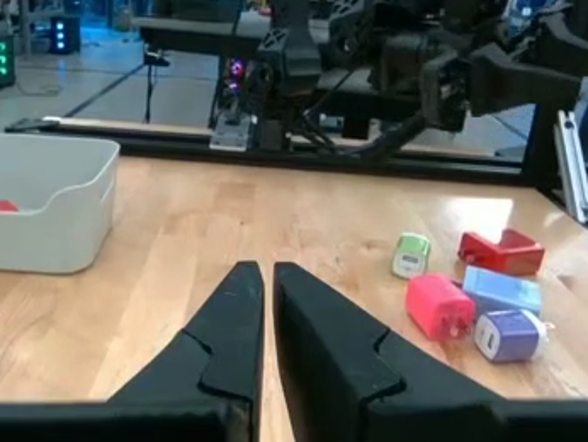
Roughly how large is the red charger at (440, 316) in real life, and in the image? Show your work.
Actual size ≈ 5.2 cm
Endpoints: (440, 274), (440, 340)
Size in the image = 340 − 274 = 66 px
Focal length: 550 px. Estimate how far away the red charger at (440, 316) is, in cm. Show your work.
Distance = focal length × actual size / size in the image = 550 × 5.2 / 66 = 43.3 cm
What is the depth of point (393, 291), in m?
0.500
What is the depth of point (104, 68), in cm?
464.6
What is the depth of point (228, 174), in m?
0.756
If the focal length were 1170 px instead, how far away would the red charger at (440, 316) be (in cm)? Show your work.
Distance = focal length × actual size / size in the image = 1170 × 5.2 / 66 = 92.2 cm
